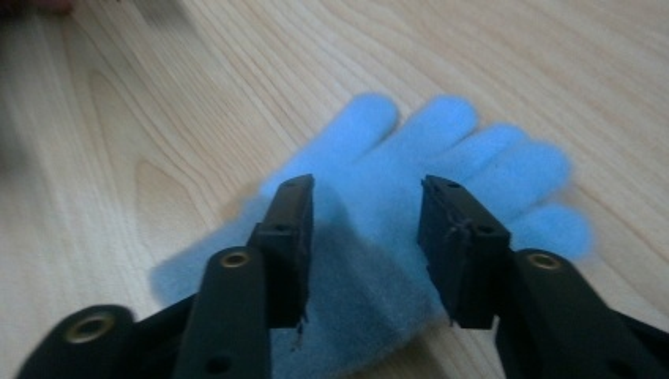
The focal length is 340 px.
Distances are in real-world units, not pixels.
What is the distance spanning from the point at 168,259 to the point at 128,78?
91 mm

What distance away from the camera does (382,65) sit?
149mm

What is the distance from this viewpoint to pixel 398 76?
0.146 meters

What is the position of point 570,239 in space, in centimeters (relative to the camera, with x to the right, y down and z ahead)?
(6.5, 1.4, 9.4)

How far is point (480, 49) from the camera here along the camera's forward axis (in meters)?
0.150

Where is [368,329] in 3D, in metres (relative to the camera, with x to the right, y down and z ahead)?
(0.009, 0.036, 0.088)

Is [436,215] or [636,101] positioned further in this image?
[636,101]

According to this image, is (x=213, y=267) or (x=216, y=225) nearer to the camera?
(x=213, y=267)

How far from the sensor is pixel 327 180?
4.20 inches

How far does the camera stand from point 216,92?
0.149 m

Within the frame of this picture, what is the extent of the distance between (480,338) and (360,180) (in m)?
0.061

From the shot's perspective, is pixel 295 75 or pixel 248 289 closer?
pixel 248 289

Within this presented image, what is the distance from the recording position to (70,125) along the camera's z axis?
14.7cm

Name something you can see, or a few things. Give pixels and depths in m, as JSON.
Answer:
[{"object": "blue glove", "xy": [411, 206], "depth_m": 0.101}]

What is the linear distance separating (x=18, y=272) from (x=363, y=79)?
5.87 inches

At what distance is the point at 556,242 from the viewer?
93mm

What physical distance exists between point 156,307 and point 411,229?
82 millimetres

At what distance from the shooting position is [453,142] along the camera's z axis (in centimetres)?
11.2
